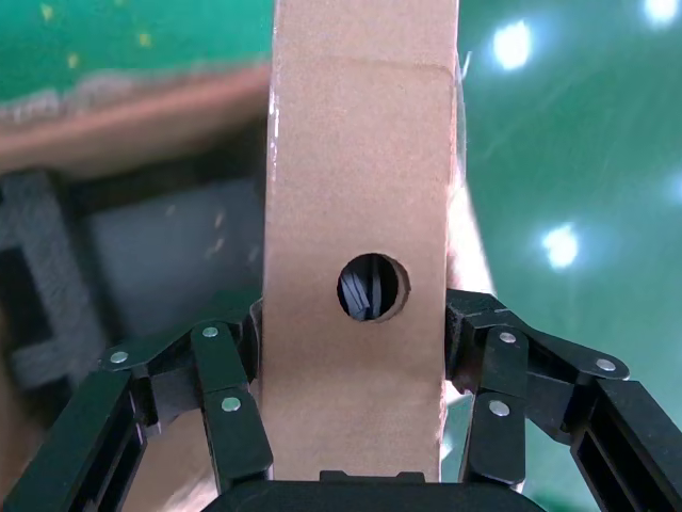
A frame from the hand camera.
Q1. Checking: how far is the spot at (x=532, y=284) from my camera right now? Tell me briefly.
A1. The spot at (x=532, y=284) sits about 59.4 centimeters away.

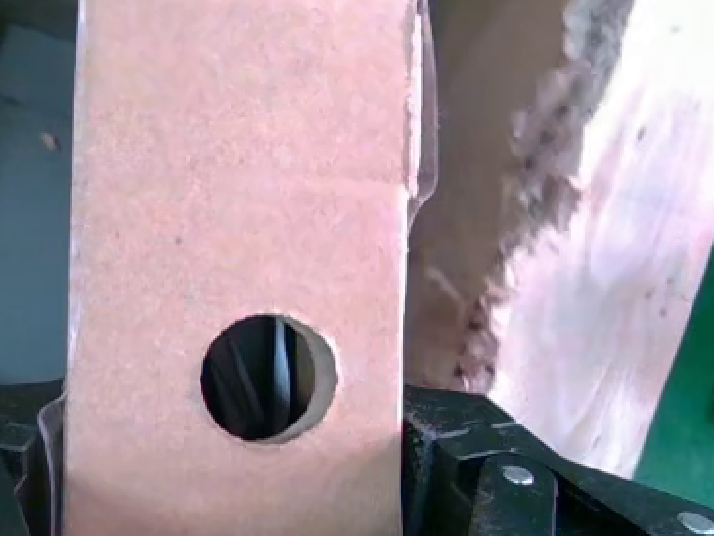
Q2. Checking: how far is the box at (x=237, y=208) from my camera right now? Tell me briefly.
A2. The box at (x=237, y=208) sits about 12.5 centimeters away.

